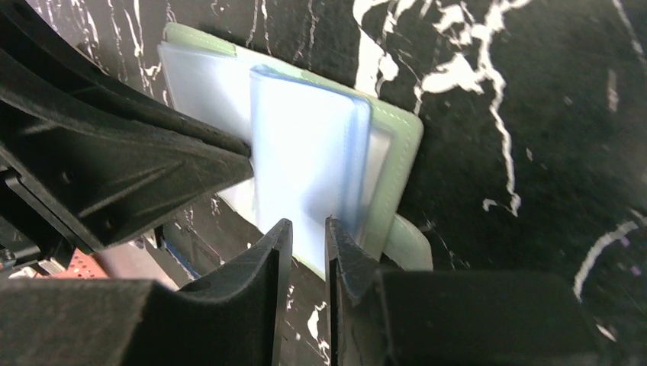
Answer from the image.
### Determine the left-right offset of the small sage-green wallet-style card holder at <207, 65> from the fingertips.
5.3 cm to the left.

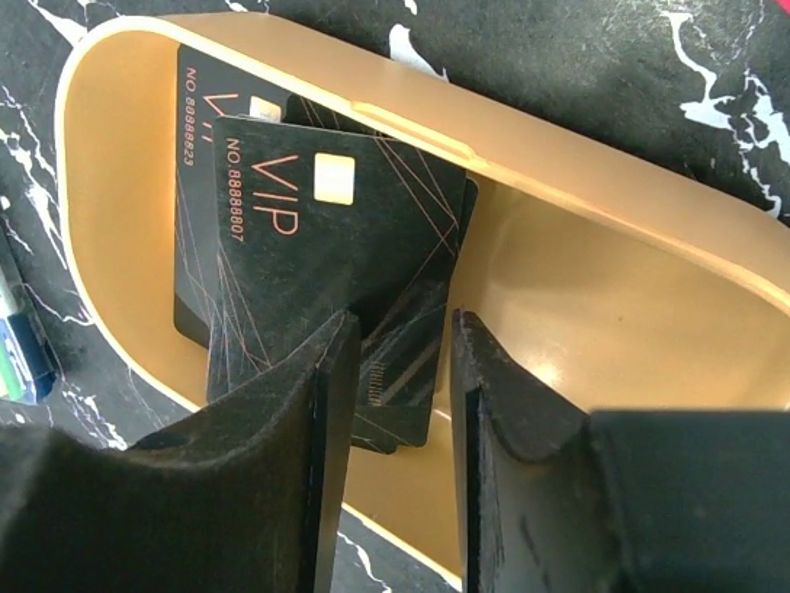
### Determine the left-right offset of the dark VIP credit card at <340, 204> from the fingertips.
1.3 cm to the left.

